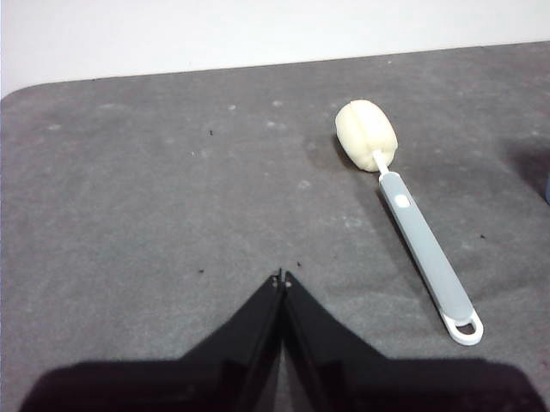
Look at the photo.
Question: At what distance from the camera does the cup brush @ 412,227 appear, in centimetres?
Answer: 29 centimetres.

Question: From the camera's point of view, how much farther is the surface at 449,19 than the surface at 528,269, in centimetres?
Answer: 43 centimetres.

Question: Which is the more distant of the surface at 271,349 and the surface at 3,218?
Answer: The surface at 3,218.

